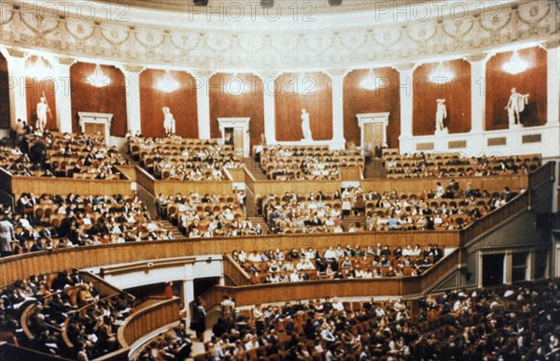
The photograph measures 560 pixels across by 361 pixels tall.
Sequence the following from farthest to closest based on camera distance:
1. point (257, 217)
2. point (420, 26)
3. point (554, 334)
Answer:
point (420, 26), point (257, 217), point (554, 334)

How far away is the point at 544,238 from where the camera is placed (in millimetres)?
11648

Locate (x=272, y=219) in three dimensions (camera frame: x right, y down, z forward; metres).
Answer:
(-0.18, 0.87, 12.14)

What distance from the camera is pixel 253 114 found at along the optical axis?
16.6m

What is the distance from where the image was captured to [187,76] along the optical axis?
52.9 feet

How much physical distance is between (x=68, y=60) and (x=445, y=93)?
410 inches

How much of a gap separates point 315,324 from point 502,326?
9.23ft

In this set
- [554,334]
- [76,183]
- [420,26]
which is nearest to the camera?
[554,334]

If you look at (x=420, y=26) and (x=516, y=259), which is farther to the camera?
(x=420, y=26)

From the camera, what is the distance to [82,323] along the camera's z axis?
6320 millimetres

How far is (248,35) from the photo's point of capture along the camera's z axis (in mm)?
15836

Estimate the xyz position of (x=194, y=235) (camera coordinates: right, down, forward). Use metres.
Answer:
(-1.77, 1.13, 11.18)

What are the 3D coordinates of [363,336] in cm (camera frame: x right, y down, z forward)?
(128, 238, 827)

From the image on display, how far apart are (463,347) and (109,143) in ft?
35.9

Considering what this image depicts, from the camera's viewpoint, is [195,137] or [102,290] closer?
[102,290]

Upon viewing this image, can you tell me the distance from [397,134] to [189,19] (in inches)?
272

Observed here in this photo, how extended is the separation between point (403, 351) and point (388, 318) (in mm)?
1261

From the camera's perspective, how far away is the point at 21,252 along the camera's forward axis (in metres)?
7.71

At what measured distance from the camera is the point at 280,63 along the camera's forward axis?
16172mm

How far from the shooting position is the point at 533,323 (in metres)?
7.76

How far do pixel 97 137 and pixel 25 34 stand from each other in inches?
119

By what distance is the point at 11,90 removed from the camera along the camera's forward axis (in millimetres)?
13055

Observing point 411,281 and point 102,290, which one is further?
point 411,281
